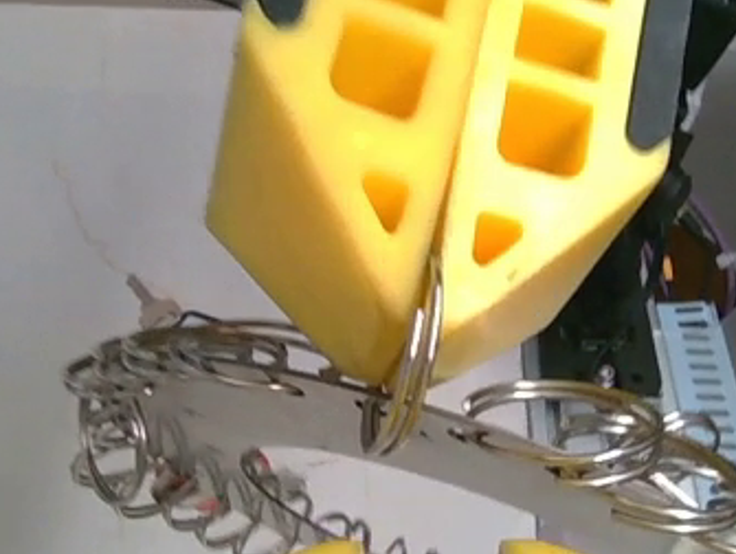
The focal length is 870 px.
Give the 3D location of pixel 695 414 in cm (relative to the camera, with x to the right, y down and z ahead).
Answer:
(19.3, 8.1, 49.9)

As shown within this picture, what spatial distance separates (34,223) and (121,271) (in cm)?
7.9

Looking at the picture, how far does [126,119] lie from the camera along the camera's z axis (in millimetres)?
667

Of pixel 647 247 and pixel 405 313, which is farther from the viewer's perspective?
pixel 647 247

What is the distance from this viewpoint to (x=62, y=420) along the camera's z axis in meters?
0.502

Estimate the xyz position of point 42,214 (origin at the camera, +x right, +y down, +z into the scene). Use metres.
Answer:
(-0.223, -0.043, 0.605)

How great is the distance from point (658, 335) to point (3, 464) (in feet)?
1.286

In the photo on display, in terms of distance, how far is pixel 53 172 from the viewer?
63.0cm

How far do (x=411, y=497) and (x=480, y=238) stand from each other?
399 millimetres

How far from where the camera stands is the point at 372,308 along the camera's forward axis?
0.285 ft

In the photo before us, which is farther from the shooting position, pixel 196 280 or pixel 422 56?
pixel 196 280

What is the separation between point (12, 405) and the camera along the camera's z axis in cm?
50.9

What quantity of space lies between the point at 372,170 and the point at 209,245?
0.508 metres

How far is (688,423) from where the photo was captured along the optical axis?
0.488 m

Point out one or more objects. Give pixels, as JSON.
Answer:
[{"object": "band", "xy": [266, 429]}]

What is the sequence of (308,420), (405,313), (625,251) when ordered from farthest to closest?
(625,251) > (308,420) > (405,313)

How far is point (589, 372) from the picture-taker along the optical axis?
509mm

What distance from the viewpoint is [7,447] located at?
1.614 ft
